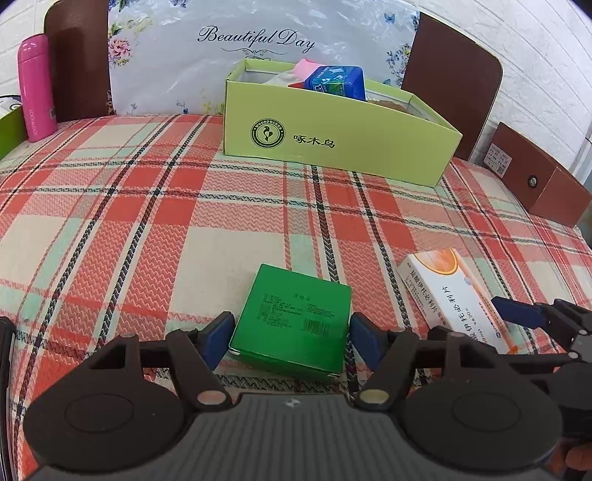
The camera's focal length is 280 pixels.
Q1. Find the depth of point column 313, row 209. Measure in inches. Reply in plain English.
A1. In this image, the depth of point column 313, row 209 is roughly 9.8 inches.

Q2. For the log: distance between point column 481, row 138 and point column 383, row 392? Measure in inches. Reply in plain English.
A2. Taking depth into account, point column 481, row 138 and point column 383, row 392 are 24.3 inches apart.

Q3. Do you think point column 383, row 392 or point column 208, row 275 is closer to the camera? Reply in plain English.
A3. Between point column 383, row 392 and point column 208, row 275, the one closer to the camera is point column 383, row 392.

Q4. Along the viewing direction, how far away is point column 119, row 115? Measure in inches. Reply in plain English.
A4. Point column 119, row 115 lies at roughly 14.3 inches from the camera.

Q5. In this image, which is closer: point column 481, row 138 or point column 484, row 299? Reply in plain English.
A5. Depth-wise, of point column 481, row 138 and point column 484, row 299, the nearer is point column 484, row 299.

